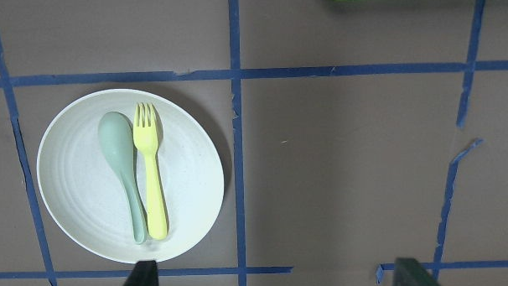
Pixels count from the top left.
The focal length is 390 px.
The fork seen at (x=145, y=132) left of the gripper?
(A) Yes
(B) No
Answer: A
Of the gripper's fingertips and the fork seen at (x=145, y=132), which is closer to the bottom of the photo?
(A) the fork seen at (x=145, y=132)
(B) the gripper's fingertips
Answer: B
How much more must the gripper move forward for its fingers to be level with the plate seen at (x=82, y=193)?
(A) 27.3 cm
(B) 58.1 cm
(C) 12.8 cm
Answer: A
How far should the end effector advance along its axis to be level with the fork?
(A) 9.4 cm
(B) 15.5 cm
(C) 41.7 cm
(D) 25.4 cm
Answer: D
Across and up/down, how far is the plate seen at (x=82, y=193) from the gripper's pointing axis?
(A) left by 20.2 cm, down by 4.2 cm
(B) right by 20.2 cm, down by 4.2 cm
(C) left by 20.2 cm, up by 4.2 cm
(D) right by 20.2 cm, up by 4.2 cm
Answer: A
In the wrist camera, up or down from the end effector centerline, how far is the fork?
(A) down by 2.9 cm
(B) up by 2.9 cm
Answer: B
